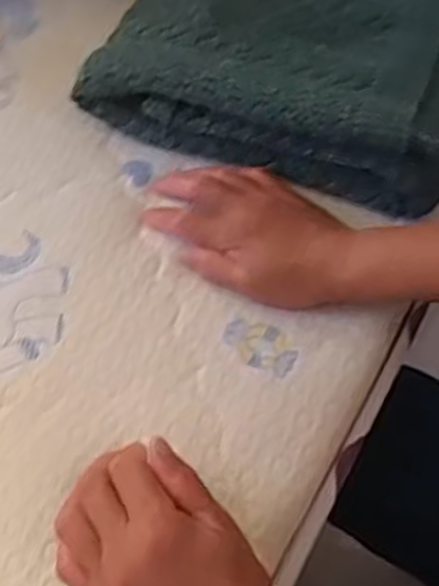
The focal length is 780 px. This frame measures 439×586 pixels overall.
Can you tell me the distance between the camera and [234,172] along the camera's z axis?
58.3cm

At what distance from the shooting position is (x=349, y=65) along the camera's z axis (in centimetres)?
59.9

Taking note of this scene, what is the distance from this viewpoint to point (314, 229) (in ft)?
1.777

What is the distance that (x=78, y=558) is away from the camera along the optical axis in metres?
0.439

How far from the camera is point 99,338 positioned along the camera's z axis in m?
0.537

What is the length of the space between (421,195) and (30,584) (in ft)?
1.180

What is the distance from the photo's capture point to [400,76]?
23.10 inches

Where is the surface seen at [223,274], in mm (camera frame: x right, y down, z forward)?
(2, -14, 549)

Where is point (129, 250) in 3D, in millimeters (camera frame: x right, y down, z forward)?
(-67, -32, 574)

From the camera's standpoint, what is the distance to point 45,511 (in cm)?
47.8

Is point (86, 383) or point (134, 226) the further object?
point (134, 226)

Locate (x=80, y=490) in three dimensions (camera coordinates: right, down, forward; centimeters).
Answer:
(-7.8, 10.8, 44.5)

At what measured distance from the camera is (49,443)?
50.1cm

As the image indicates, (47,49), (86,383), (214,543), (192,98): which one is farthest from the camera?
(47,49)

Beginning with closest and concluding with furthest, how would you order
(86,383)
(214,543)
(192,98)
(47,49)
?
(214,543) → (86,383) → (192,98) → (47,49)

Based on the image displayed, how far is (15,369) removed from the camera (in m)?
0.523

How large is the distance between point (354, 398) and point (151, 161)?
0.242 meters

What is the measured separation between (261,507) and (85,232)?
231mm

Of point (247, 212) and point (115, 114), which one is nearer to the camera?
point (247, 212)

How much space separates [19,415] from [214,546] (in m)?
0.159

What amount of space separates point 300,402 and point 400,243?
12.0 centimetres

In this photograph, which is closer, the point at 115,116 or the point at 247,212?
the point at 247,212

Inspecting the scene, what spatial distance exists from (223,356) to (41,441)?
129 mm
